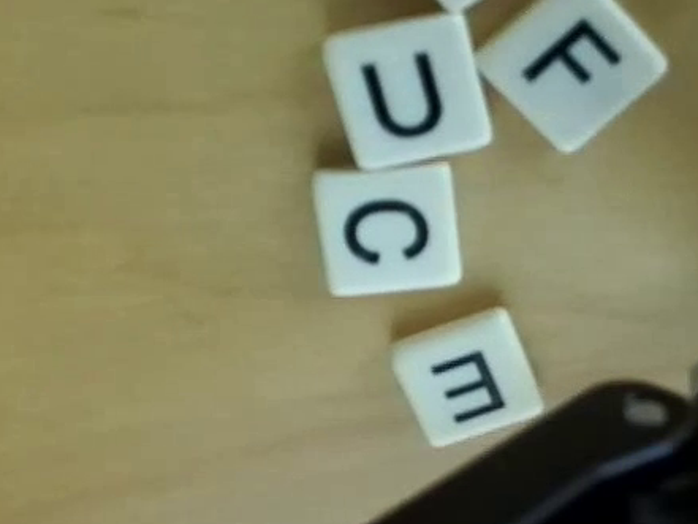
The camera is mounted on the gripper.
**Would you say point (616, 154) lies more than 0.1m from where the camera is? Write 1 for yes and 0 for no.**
1

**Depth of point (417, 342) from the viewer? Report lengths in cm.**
About 17cm.

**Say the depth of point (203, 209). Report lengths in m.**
About 0.17m.

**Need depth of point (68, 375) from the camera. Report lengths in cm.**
About 18cm.

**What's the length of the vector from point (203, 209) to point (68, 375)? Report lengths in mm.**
About 34mm.

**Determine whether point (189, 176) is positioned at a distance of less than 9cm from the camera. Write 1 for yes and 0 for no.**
0

